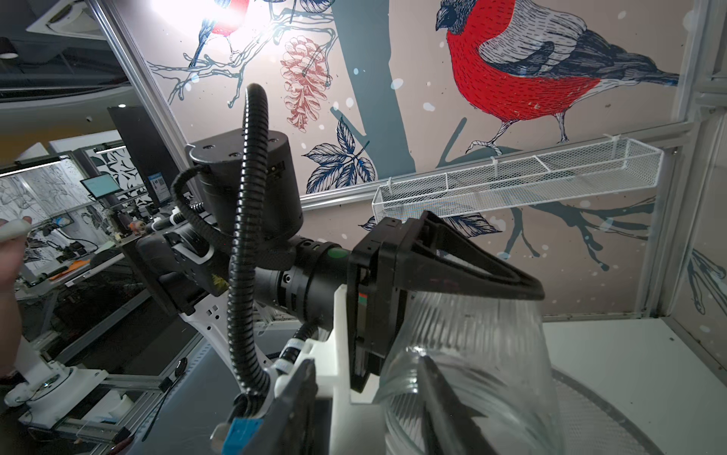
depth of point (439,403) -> The camera is 7.1cm from point (439,403).
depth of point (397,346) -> The camera is 13.7cm from point (397,346).
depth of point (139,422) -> The camera is 66.4cm from point (139,422).
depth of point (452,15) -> The camera is 44.3cm from point (452,15).
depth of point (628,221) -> The camera is 52.3cm from point (628,221).
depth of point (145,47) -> The camera is 57.6cm from point (145,47).
